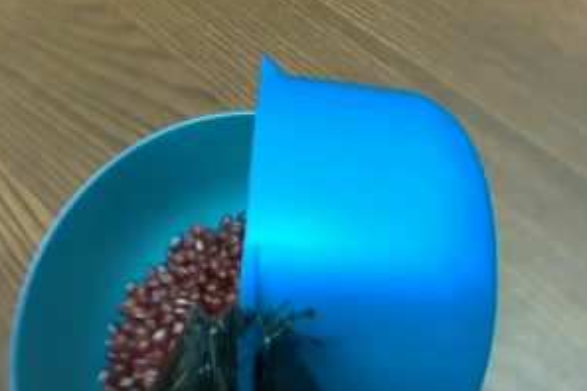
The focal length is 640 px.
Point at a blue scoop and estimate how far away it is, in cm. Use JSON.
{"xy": [370, 243], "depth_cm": 10.3}
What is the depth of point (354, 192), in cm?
10.8
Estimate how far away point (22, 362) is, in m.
0.236
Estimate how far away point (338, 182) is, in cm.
10.9
